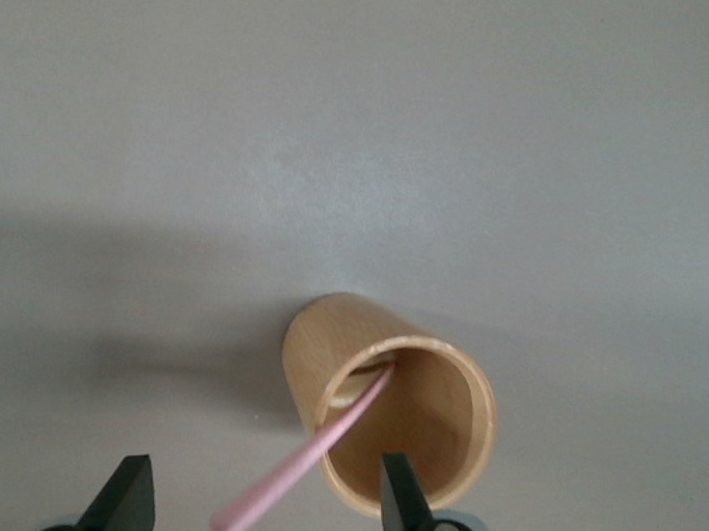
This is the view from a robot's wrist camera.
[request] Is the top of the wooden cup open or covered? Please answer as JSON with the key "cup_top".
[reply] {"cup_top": "open"}
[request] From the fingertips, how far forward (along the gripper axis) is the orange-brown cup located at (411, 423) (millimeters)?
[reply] 114mm.
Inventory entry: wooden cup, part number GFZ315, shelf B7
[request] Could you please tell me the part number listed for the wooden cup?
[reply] GFZ315
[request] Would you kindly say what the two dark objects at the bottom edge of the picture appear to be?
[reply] They appear to be the fingers of the gripper.
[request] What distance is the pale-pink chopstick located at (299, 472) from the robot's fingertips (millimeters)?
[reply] 33mm.
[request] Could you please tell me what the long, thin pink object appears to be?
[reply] It appears to be a chopstick or a similar slender stick.
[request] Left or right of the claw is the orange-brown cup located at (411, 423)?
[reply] Right.
